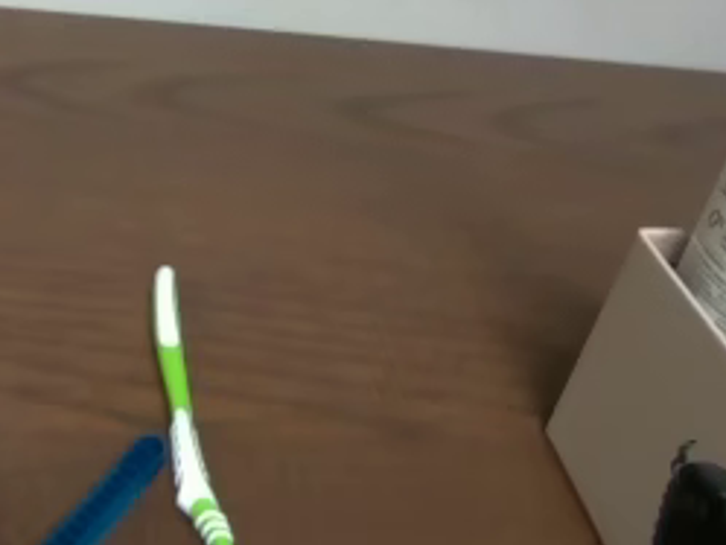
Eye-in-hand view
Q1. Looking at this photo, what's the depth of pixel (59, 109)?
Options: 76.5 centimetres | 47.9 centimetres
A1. 47.9 centimetres

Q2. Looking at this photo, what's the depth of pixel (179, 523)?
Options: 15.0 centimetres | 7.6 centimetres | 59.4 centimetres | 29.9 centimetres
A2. 29.9 centimetres

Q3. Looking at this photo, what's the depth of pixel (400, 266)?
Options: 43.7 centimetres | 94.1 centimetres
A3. 43.7 centimetres

